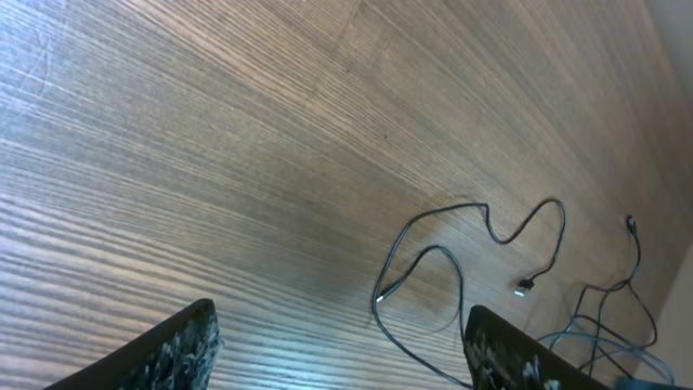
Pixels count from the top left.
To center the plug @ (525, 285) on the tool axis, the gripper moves 23 cm to the right and 24 cm down.
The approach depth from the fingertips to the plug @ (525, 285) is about 29 cm.
